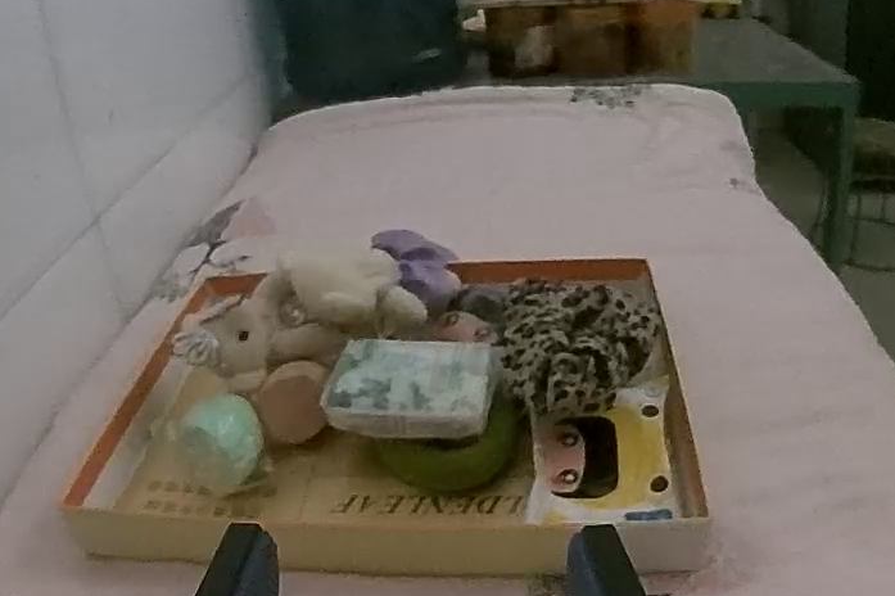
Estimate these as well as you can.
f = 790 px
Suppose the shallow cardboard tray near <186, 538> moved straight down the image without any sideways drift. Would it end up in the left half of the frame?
yes
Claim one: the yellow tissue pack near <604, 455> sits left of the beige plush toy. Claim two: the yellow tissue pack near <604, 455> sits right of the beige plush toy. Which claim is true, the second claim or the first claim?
the second claim
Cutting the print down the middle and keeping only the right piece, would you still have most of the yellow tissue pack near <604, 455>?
yes
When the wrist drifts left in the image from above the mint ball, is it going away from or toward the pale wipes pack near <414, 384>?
away from
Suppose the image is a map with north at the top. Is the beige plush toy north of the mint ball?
yes
